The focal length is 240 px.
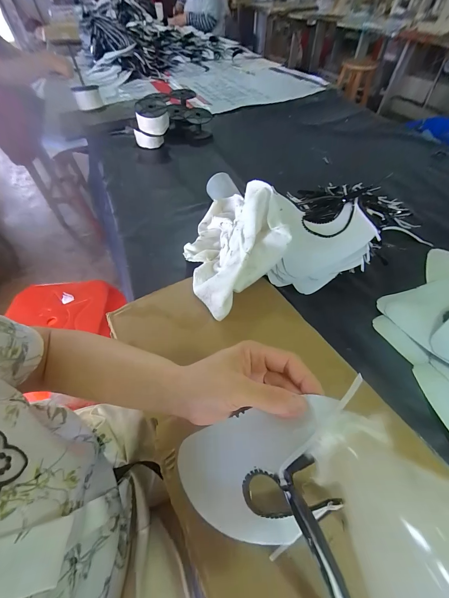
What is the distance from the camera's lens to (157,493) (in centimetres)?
40.0

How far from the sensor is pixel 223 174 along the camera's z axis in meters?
0.568

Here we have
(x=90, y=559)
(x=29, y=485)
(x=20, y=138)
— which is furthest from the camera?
(x=20, y=138)

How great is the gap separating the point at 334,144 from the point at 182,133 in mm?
578

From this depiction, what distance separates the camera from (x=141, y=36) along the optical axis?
1.692m

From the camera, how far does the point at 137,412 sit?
0.418m

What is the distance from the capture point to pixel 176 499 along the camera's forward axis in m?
0.269

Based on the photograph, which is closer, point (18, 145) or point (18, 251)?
point (18, 145)

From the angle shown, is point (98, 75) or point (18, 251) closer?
point (98, 75)

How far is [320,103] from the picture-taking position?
99.7cm

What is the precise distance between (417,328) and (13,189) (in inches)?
109.69

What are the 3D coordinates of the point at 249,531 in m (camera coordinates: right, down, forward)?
(0.024, 0.226, 0.233)

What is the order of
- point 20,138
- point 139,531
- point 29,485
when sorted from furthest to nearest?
point 20,138, point 139,531, point 29,485

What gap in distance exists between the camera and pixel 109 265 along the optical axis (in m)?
1.527

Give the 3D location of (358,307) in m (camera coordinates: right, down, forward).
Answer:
(0.239, 0.014, 0.430)

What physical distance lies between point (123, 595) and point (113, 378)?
0.930 ft

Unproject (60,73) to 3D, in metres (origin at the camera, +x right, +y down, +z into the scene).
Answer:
(-0.869, -1.197, 1.275)

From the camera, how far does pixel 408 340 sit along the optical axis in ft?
1.292

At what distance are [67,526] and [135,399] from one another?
0.098m

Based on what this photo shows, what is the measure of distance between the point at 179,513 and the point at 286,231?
15.80 inches

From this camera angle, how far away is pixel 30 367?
10.17 inches

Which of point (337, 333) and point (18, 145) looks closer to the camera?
point (337, 333)

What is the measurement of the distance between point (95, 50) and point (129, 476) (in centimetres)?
203.5
